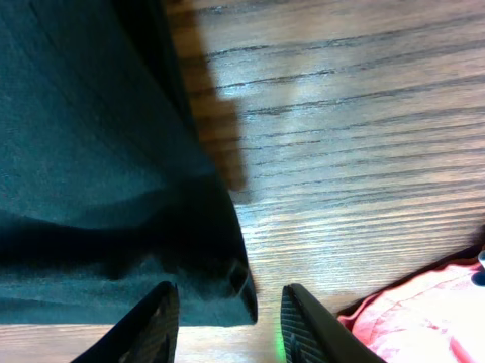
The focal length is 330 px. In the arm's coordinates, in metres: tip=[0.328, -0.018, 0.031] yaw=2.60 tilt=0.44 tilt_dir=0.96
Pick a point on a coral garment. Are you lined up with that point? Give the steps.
Coral garment: at (433, 313)
Going straight down, the gripper lands at: (231, 214)
Error right in the image ≈ 0.111 m
Error up in the image ≈ -0.088 m
Image right, in the arm's axes = (cos(yaw), sin(yaw)) = (cos(2.60), sin(2.60)) = (-0.857, 0.516)
Image up, in the arm's axes = (-sin(yaw), cos(yaw)) = (-0.516, -0.857)
Move = error right * image right + error up * image up = 0.111 * (-0.857, 0.516) + (-0.088) * (-0.516, -0.857) = (-0.050, 0.133) m
New position = tip + move = (0.328, -0.018) + (-0.050, 0.133) = (0.278, 0.115) m
Length of the move = sqrt((-0.050)^2 + 0.133^2) = 0.142 m
Lined up (within 0.02 m)? 0.142 >= 0.02, so no
